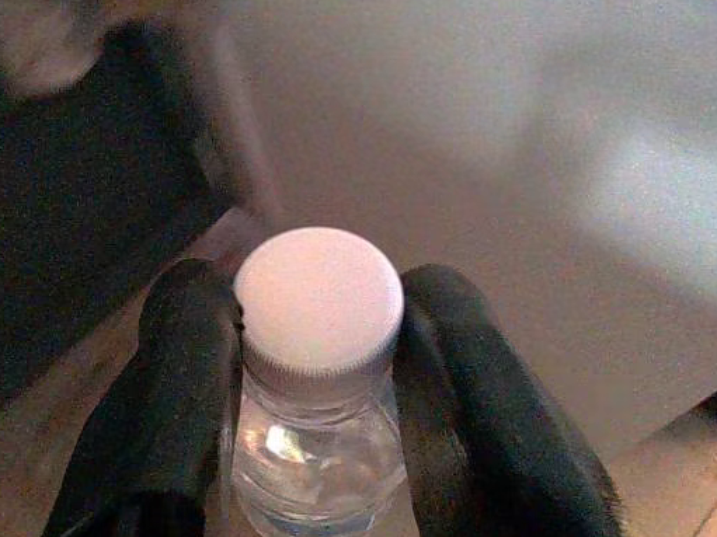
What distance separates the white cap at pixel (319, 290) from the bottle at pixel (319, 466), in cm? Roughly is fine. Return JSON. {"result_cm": 4}
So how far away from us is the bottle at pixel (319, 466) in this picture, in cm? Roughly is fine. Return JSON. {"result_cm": 11}
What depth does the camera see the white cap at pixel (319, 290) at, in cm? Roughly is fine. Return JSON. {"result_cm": 9}
